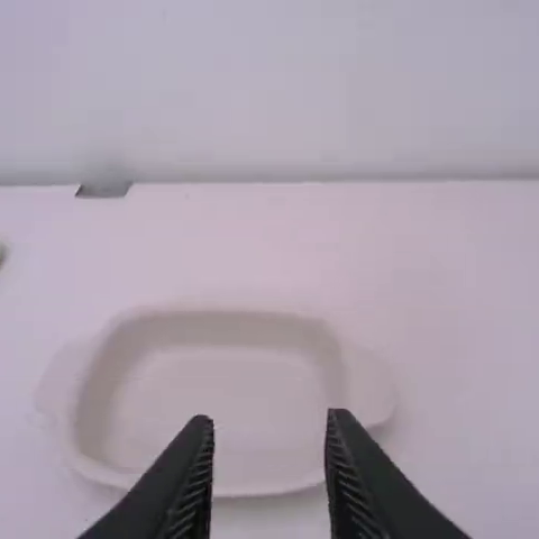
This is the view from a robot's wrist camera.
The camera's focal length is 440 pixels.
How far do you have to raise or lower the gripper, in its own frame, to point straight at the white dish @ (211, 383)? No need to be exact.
You'd move 6 inches down.
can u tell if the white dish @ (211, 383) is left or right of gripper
I'd say left.
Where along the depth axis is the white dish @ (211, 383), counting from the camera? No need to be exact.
13 inches or so.
